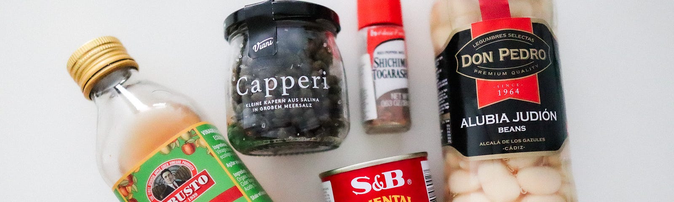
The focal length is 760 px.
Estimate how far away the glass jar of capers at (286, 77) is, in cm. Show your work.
Endpoints: (286, 0), (286, 155)
Actual size ≈ 8.1 cm
Size in the image = 155 - 0 = 155 px
Depth = focal length * actual size / size in the image = 760 * 8.1 / 155 = 39.7 cm
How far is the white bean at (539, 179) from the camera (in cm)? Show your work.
Endpoints: (517, 178), (561, 178)
Actual size ≈ 2.3 cm
Size in the image = 561 - 517 = 44 px
Depth = focal length * actual size / size in the image = 760 * 2.3 / 44 = 39.7 cm
